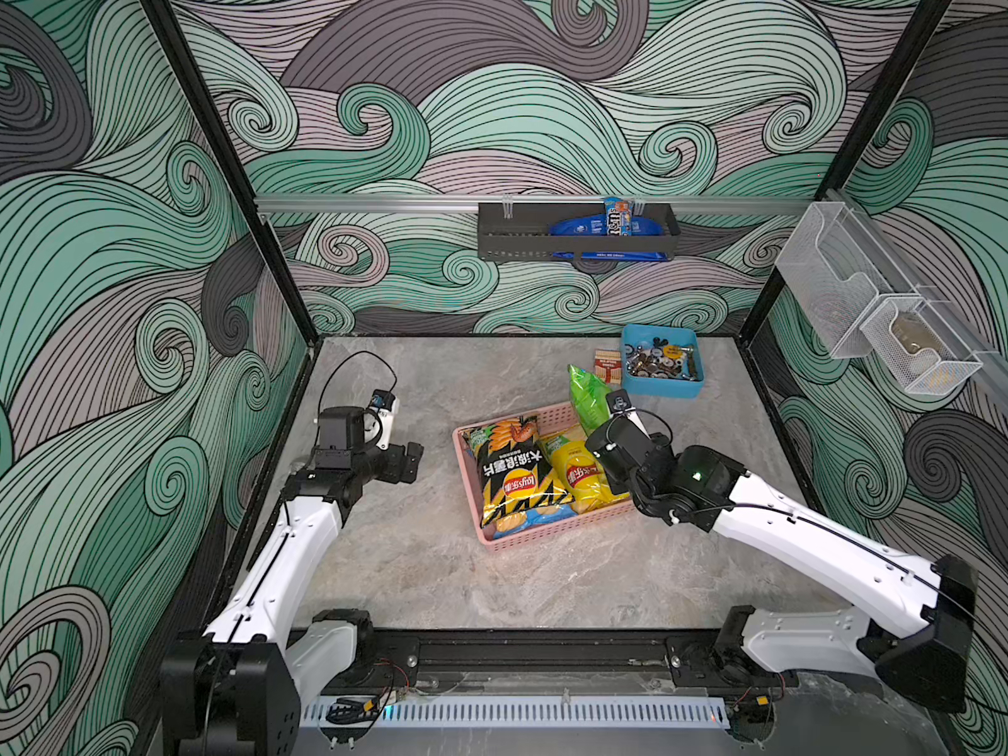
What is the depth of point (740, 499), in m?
0.47
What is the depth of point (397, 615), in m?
0.80
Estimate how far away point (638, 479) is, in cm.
55.1
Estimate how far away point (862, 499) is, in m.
0.88
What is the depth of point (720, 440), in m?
1.03
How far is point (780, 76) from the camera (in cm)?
79.8
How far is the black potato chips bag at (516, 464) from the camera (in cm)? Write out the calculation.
Actual span ≈ 18.2 cm
Edges: (505, 419), (527, 509)
Span in the image = √((527 − 505)² + (509 − 419)²) = 93 px
Focal length ≈ 460 px
Depth = focal length × actual span / span in the image = 460 × 18.2 / 93 = 90.0 cm
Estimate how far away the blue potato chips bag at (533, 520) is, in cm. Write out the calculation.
Actual span ≈ 16.1 cm
Edges: (492, 533), (574, 506)
Span in the image = √((574 − 492)² + (533 − 506)²) = 86 px
Depth = focal length × actual span / span in the image = 460 × 16.1 / 86 = 86.1 cm
